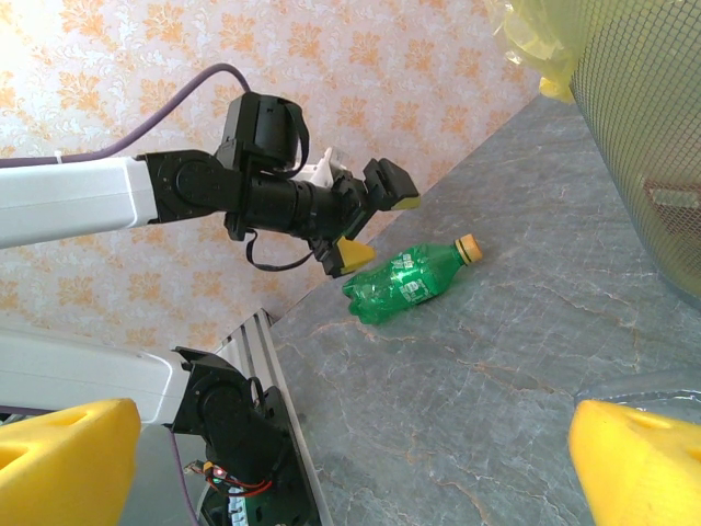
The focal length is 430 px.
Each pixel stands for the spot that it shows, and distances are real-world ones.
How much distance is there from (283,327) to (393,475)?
334 mm

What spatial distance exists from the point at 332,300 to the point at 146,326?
1.024 feet

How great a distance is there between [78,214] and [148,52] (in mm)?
346

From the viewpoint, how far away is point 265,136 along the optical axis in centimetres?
39.8

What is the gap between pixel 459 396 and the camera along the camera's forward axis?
37.9 centimetres

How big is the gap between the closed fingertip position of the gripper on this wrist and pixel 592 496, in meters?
0.051

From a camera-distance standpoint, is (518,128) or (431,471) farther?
(518,128)

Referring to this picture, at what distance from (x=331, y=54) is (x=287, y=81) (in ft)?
0.257

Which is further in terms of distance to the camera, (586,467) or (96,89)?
(96,89)

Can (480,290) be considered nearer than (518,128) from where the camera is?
Yes

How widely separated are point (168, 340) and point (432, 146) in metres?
0.553

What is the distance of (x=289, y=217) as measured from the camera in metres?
0.423

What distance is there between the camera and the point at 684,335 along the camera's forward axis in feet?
0.996

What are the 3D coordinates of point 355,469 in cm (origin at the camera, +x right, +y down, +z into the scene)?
(0.0, 19.2, 38.9)

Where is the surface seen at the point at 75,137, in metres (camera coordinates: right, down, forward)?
(-0.372, -0.162, 0.564)

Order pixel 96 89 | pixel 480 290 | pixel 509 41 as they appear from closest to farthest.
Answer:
pixel 509 41 < pixel 480 290 < pixel 96 89

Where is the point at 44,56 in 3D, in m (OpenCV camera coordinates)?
(-0.384, -0.251, 0.525)

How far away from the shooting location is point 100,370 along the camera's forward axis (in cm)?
33.7

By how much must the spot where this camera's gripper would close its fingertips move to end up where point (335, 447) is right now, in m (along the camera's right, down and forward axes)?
(-0.019, 0.151, 0.329)

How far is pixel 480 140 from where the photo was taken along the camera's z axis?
2.541 ft

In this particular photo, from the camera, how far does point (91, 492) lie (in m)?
0.077

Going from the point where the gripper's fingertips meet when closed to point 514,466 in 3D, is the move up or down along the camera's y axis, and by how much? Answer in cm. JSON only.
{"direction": "down", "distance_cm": 11.5}

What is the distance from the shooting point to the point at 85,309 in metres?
0.643

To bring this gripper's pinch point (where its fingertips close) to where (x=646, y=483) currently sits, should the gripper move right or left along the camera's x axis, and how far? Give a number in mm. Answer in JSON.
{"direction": "right", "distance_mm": 49}

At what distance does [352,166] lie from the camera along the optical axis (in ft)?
2.325

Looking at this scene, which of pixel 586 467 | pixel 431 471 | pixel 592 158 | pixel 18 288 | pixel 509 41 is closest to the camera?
pixel 586 467

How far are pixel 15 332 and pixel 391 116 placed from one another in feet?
1.888
